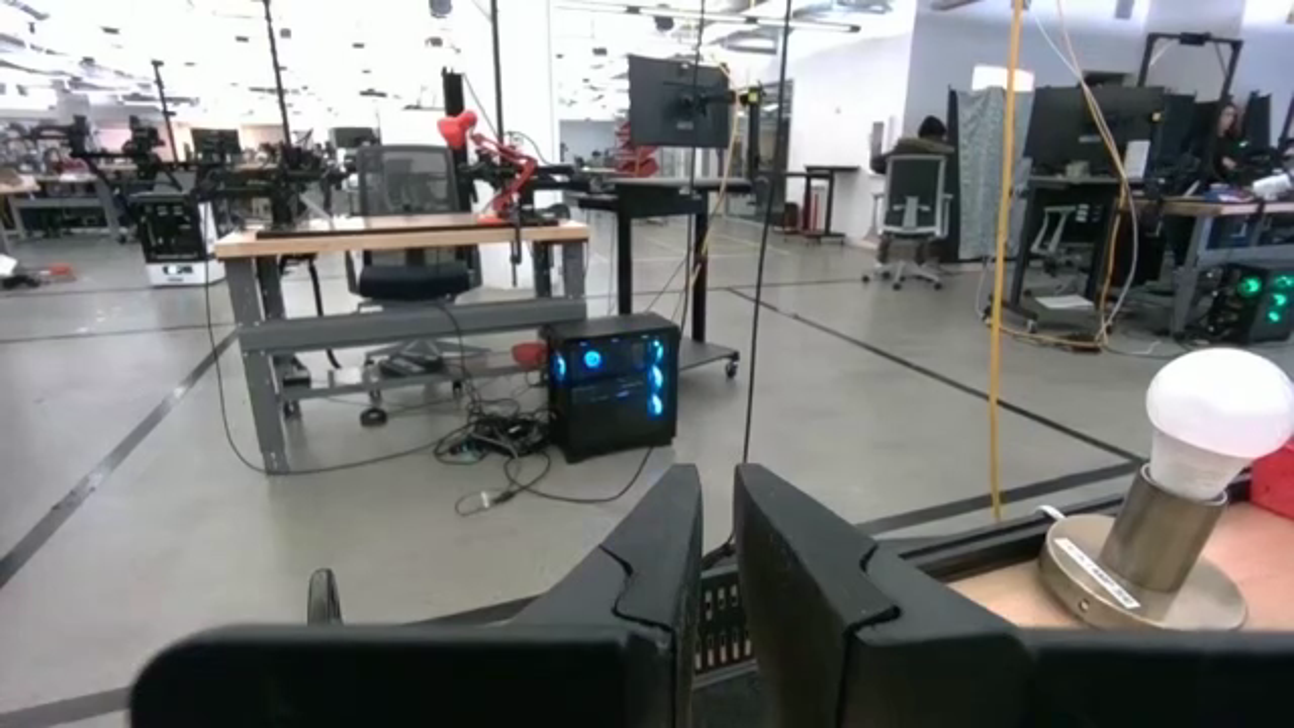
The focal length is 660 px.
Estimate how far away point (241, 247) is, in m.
1.901
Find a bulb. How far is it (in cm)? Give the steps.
Position in the image: (1220, 397)
Endpoints: (1220, 348), (1220, 492)
Size in the image = 492 - 348 = 144 px
True size ≈ 7.4 cm
Depth = focal length × true size / size in the image = 660 × 7.4 / 144 = 33.9 cm
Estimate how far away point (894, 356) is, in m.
3.620
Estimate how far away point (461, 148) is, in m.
2.500
